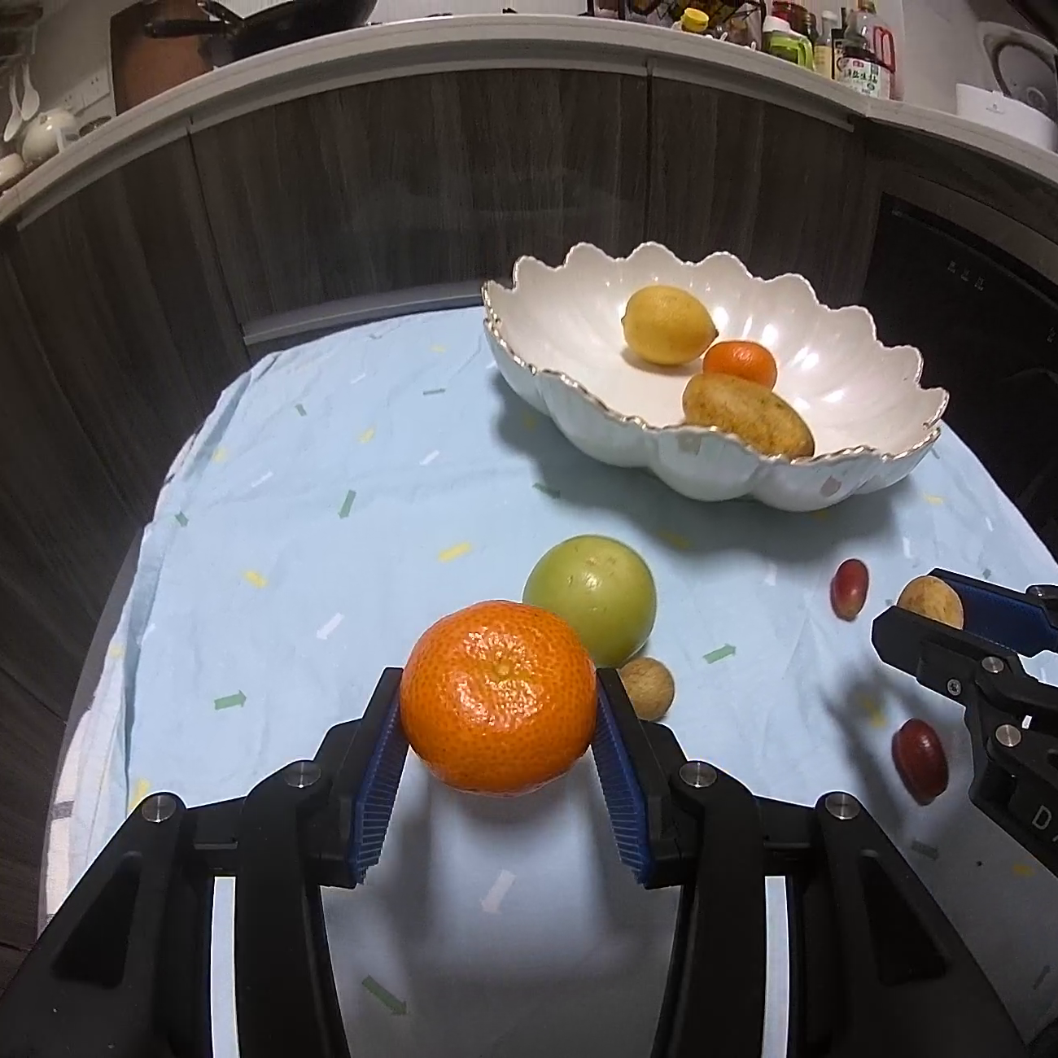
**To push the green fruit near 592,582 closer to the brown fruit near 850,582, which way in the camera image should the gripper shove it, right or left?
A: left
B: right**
B: right

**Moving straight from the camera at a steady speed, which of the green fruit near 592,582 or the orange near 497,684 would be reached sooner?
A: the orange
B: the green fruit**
A: the orange

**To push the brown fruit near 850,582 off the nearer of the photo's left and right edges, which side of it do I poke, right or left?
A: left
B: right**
A: left

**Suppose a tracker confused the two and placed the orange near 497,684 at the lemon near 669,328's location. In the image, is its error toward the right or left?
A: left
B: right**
B: right

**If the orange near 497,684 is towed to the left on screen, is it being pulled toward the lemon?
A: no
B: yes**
A: no

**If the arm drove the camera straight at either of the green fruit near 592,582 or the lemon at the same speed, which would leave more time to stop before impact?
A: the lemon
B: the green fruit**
A: the lemon

